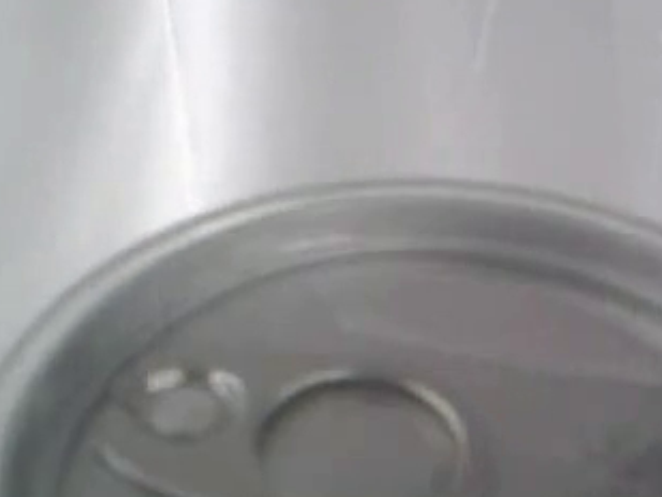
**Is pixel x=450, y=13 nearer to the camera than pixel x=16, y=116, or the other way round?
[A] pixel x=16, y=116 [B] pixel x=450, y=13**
[B] pixel x=450, y=13

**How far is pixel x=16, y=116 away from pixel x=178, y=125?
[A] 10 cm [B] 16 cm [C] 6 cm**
[A] 10 cm

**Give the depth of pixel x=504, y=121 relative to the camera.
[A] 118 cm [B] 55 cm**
[B] 55 cm

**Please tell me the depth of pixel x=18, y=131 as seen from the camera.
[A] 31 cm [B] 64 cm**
[B] 64 cm

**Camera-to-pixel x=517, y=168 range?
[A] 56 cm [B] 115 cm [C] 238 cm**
[A] 56 cm

